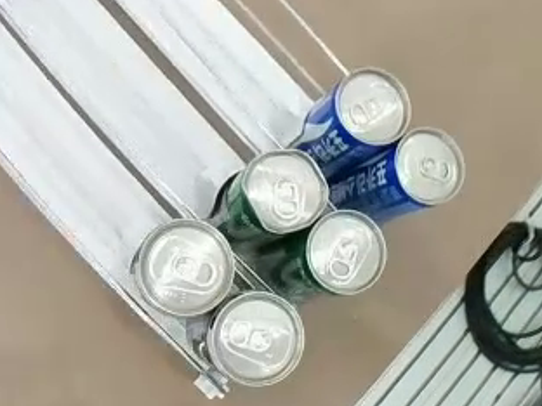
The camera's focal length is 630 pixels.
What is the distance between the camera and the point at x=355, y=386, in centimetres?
about 51 centimetres
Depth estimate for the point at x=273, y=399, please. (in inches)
about 19 inches
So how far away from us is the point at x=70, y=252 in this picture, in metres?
about 0.47 metres
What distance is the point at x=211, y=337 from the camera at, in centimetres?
about 34 centimetres
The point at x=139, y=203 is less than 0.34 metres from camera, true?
no
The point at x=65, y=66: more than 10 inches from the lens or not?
yes
